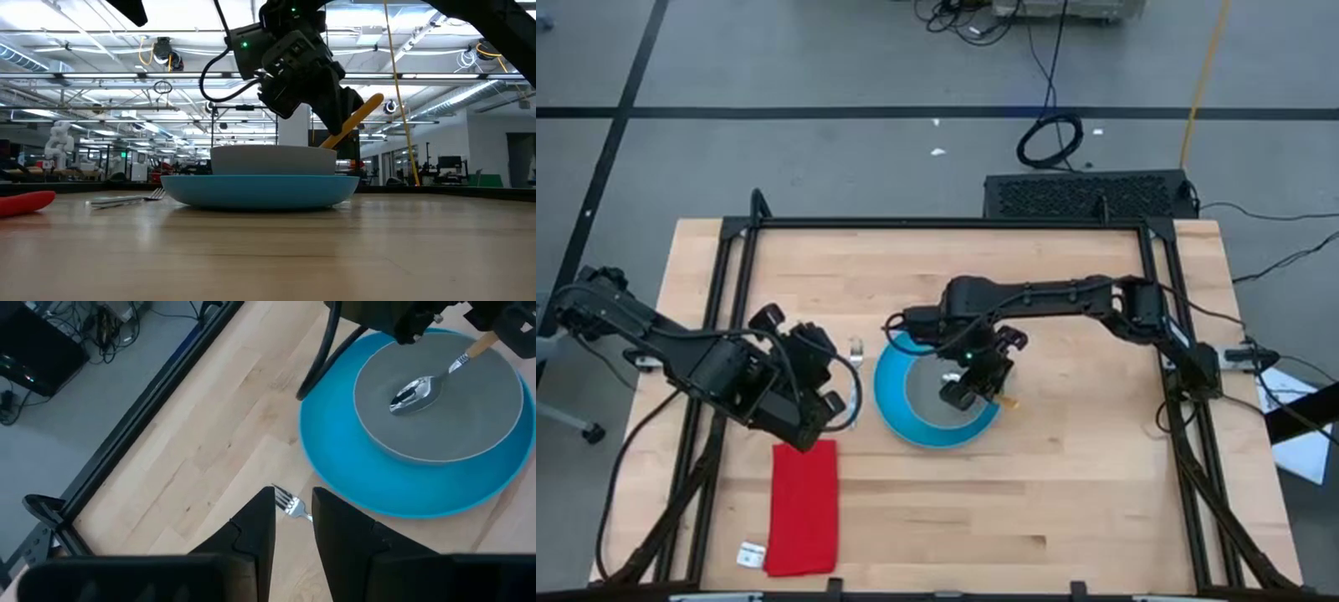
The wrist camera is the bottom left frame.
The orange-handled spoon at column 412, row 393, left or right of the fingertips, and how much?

Best guess: 164 mm right.

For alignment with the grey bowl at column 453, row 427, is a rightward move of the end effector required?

yes

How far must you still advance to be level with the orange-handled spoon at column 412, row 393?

241 mm.

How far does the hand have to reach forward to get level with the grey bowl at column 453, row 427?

About 210 mm, forward only.

